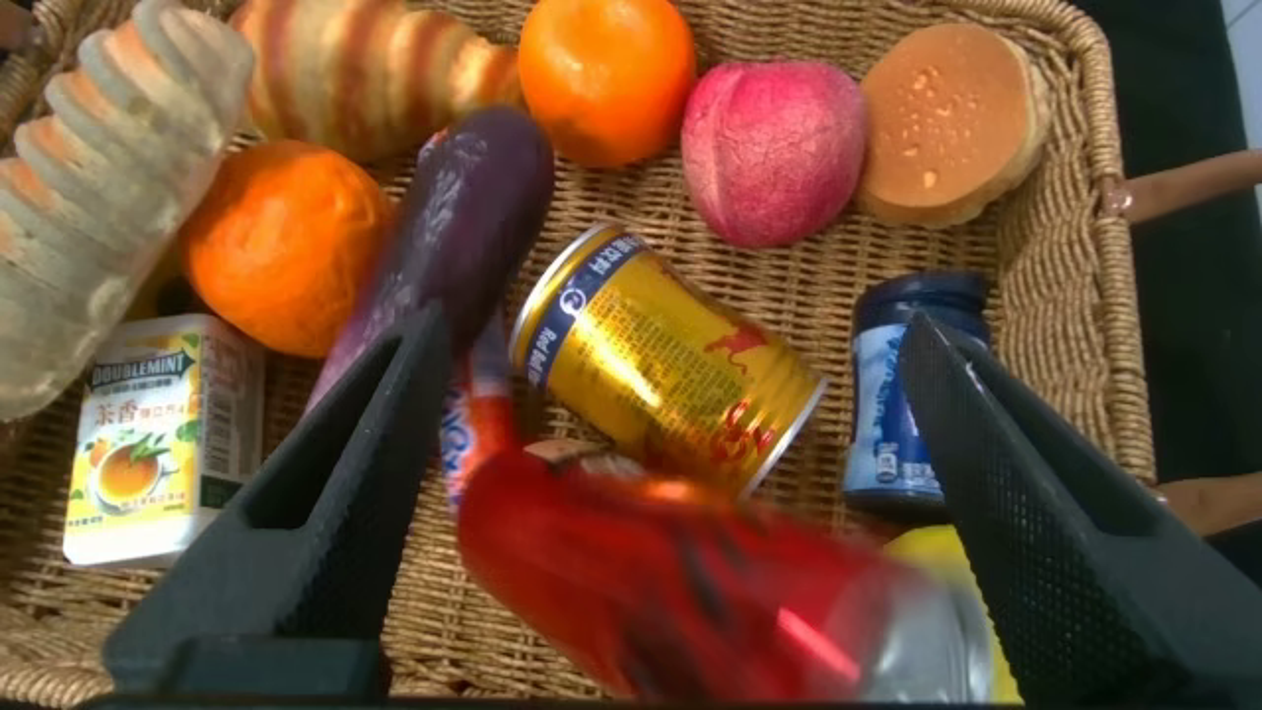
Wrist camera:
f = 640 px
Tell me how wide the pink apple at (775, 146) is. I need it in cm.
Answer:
6.6 centimeters
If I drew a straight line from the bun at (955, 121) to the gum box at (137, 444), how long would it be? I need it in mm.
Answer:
308 millimeters
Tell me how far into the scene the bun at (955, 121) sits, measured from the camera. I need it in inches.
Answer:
9.5 inches
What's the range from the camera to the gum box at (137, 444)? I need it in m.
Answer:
0.203 meters
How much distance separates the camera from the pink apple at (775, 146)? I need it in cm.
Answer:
22.3 centimeters
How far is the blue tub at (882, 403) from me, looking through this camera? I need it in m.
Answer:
0.219 meters
